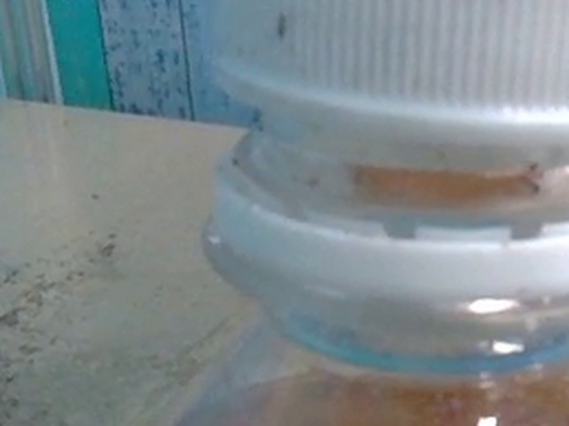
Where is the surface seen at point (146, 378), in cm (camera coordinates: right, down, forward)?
(-5.5, 6.7, 35.9)

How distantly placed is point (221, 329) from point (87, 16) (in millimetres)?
489

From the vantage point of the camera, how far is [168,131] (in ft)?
2.267

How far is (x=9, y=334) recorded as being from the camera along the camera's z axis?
0.398 metres

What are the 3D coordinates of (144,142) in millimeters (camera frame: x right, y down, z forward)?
(-98, -49, 666)

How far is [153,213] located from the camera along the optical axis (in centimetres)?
53.1

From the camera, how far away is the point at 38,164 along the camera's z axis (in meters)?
0.618

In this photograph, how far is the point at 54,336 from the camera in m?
0.394

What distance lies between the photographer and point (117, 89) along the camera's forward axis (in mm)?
823

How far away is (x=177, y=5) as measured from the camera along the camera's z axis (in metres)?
0.768

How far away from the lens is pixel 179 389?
0.349m

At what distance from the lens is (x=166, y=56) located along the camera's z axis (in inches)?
31.07

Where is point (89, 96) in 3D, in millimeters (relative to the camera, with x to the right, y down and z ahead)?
(-171, -102, 839)
